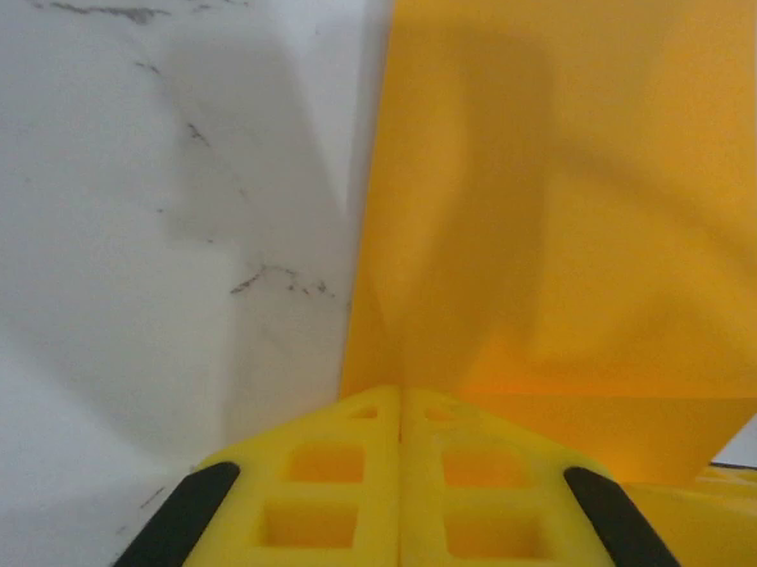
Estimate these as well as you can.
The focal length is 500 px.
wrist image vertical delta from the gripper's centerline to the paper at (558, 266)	0.02m up
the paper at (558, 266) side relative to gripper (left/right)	right
